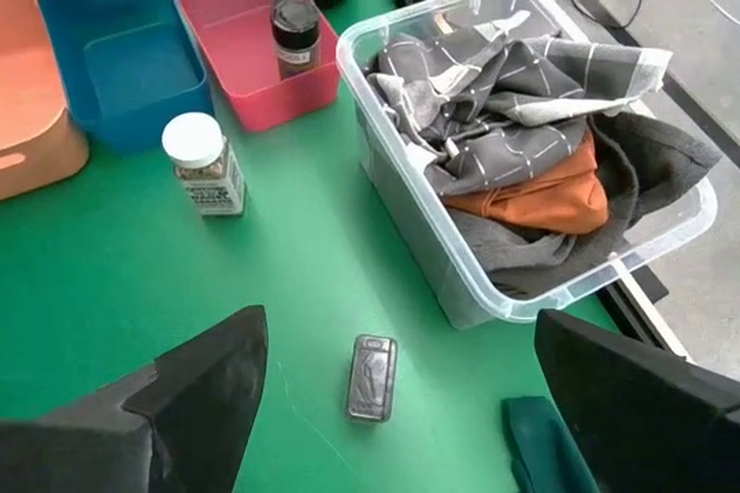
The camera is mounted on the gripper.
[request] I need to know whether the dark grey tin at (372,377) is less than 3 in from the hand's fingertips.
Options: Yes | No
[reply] No
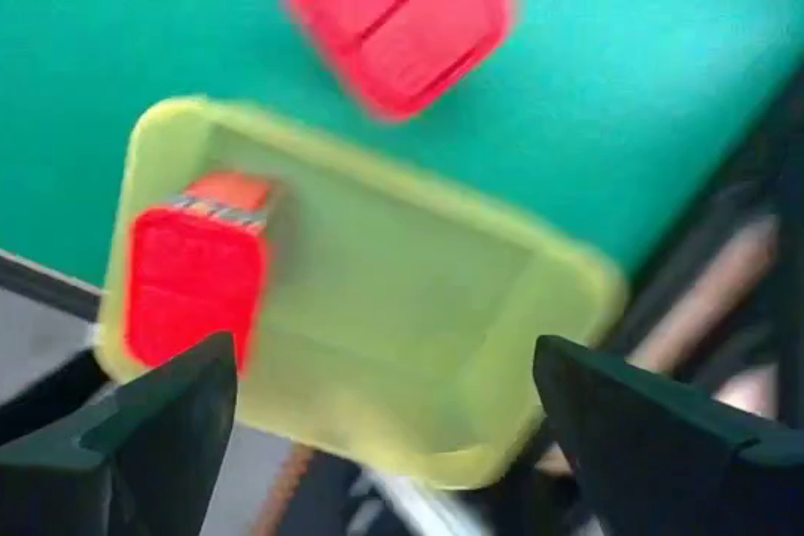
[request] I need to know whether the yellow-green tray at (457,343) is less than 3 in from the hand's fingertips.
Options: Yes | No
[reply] No
